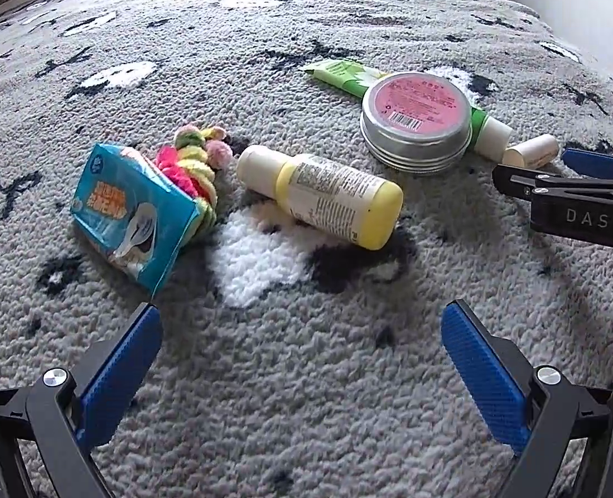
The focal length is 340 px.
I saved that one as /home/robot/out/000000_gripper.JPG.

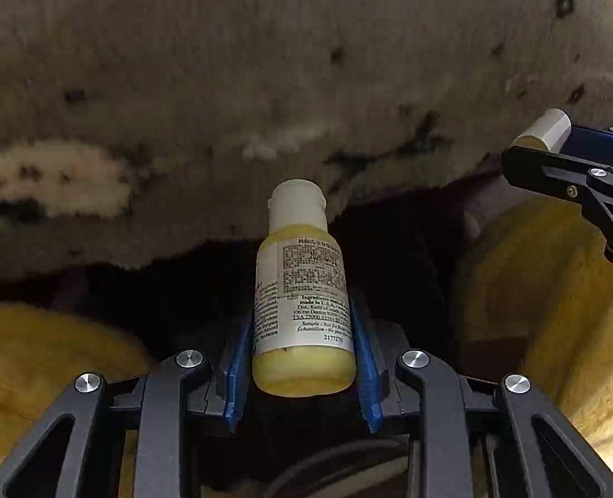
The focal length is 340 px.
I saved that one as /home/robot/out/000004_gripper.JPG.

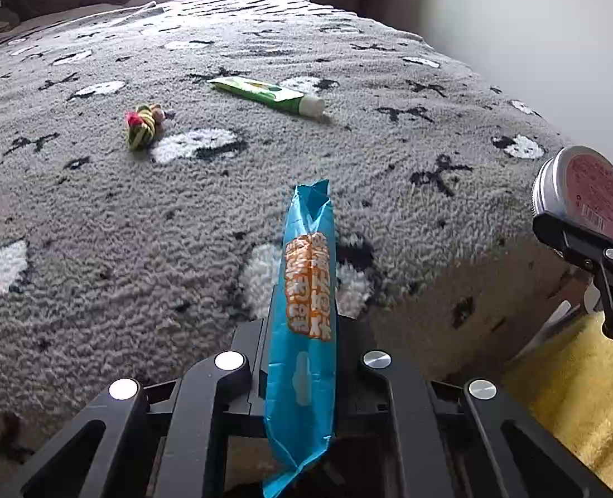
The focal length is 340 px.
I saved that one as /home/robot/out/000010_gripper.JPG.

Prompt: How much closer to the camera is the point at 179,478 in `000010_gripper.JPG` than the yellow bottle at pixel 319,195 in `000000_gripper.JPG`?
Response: 10.2 centimeters

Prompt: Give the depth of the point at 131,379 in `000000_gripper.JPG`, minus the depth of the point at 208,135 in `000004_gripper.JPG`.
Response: -4.4 centimeters

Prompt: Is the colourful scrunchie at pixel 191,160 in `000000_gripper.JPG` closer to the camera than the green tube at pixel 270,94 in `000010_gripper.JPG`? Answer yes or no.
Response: Yes

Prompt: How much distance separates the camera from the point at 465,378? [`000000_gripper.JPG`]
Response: Approx. 9.6 centimeters

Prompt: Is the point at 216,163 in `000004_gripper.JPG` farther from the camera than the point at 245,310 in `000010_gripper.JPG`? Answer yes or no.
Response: No

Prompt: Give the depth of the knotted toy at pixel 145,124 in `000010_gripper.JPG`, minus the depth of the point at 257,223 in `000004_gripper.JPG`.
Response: 8.4 centimeters

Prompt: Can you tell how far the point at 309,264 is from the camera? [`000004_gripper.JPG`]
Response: Approx. 10.6 centimeters

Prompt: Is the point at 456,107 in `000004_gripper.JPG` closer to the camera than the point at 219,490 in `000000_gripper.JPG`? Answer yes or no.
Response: No

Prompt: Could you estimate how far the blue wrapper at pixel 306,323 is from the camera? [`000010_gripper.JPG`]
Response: Approx. 7.5 centimeters

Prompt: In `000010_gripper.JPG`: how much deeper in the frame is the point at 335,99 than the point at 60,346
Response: Approx. 25.6 centimeters

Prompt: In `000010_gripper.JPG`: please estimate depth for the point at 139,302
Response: Approx. 19.4 centimeters

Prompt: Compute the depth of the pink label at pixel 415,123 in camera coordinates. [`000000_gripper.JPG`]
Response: Approx. 17.1 centimeters

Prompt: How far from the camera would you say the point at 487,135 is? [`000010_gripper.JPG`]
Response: Approx. 41.1 centimeters

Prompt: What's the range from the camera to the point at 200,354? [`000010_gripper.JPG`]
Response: Approx. 18.5 centimeters

